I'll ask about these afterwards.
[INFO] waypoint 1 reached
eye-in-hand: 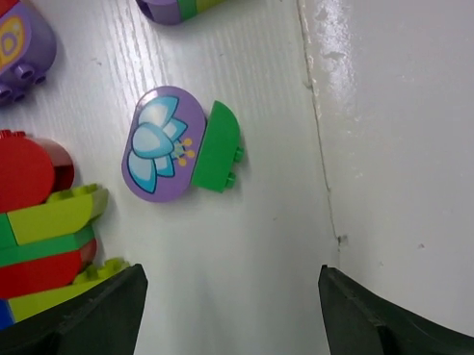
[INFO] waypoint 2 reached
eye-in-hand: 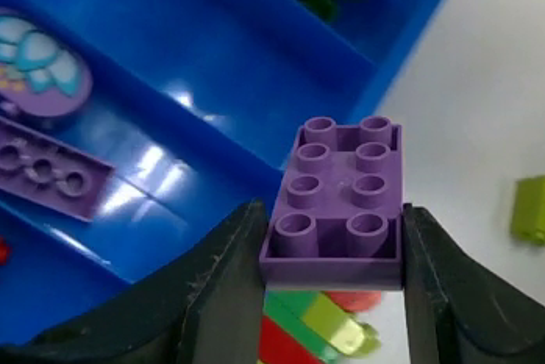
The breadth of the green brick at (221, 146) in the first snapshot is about 2 cm.
